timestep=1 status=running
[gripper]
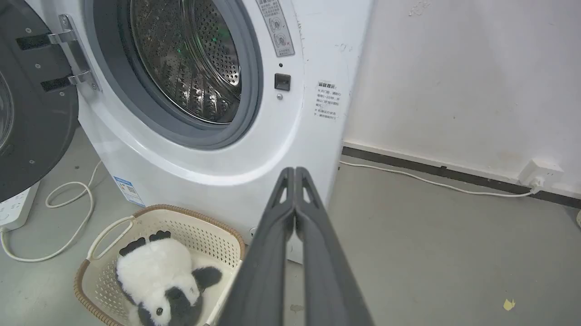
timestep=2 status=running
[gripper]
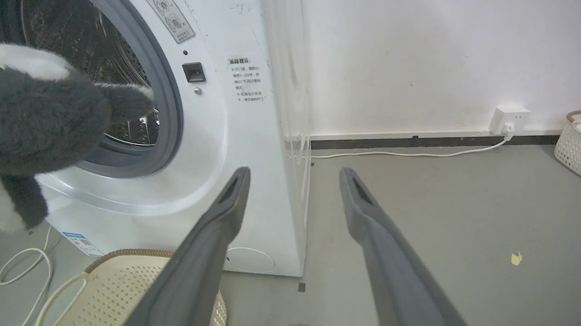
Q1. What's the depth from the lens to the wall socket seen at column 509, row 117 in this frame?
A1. 29.2 in

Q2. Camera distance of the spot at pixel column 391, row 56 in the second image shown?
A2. 26.4 in

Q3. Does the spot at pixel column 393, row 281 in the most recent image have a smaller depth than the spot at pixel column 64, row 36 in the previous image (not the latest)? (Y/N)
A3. Y

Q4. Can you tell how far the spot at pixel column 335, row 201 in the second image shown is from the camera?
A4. 28.3 in

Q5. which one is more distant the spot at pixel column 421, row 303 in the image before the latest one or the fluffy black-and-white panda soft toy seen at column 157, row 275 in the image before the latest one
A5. the spot at pixel column 421, row 303 in the image before the latest one

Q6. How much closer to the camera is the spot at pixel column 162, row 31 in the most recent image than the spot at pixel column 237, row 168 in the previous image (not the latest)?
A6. 8.5 in

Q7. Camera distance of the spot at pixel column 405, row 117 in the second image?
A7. 30.5 in

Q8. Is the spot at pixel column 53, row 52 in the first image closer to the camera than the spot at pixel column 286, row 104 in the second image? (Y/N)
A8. N

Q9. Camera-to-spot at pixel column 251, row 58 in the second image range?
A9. 9.3 in

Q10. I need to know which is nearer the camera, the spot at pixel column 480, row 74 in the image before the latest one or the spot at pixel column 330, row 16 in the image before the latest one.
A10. the spot at pixel column 330, row 16 in the image before the latest one

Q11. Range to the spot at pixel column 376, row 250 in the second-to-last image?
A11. 26.1 in

